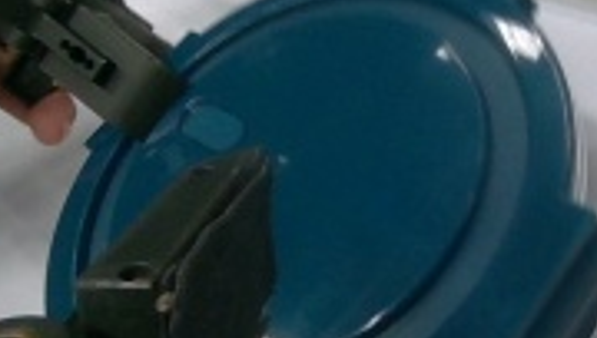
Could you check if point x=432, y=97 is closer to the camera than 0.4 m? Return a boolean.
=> true
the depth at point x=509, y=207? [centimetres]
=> 15.3 cm.
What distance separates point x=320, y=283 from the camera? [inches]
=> Roughly 6.5 in from the viewpoint.
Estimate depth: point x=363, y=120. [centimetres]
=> Approximately 18.9 cm.
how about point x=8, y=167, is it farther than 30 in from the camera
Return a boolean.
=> false
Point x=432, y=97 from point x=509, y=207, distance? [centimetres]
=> My estimate is 4.0 cm.
